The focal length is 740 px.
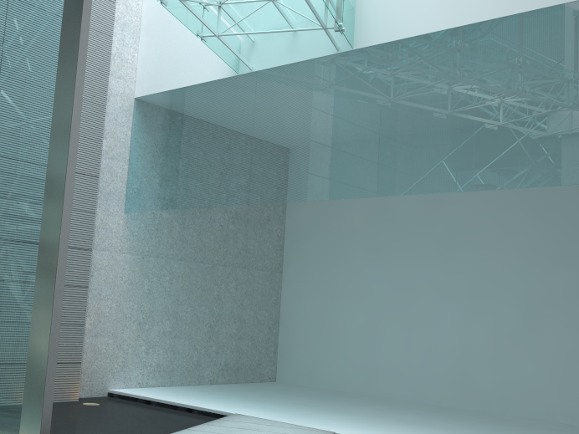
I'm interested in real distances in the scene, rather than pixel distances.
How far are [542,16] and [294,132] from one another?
1.91 m

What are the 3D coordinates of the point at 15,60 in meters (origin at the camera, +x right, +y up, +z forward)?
(-0.82, 0.47, 2.18)

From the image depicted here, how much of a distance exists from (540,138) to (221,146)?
2603mm

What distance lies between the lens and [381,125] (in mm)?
5044

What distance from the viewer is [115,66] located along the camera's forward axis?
6.65 meters

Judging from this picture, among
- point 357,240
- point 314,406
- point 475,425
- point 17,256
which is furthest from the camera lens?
point 357,240

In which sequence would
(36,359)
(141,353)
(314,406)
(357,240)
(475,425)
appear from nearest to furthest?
1. (36,359)
2. (475,425)
3. (314,406)
4. (141,353)
5. (357,240)

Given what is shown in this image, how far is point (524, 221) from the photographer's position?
6715 millimetres

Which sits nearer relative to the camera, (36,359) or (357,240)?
(36,359)

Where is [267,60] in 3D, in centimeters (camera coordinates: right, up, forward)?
(-17, 123, 580)

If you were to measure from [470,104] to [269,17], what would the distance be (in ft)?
5.74

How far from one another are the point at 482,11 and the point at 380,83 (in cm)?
81

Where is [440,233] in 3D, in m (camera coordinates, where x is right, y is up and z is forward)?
(1.46, -0.16, 7.22)

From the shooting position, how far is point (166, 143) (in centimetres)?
644

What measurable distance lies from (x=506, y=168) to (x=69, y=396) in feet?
12.6

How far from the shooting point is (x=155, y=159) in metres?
6.51

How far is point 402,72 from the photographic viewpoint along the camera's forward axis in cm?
500

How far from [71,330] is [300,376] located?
2902mm

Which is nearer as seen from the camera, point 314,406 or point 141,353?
point 314,406

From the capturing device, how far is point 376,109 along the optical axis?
16.7ft

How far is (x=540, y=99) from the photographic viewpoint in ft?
14.3

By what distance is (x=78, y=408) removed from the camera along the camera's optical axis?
18.5 feet

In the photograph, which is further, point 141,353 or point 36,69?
point 141,353
